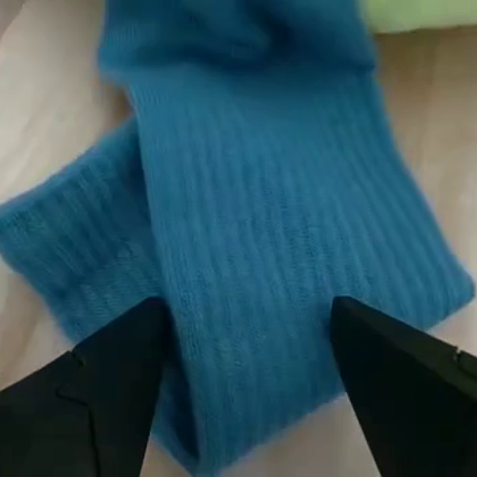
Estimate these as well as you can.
Q1. What's the image-vertical offset of the teal cloth seen at (239, 207) from the gripper's line in the wrist camera? Use inches. Roughly is fine.
A1. up: 1

Q2. What's the depth of the teal cloth seen at (239, 207) in this frame? Use inches. Roughly is fine. Leave out the unit.
A2. 4

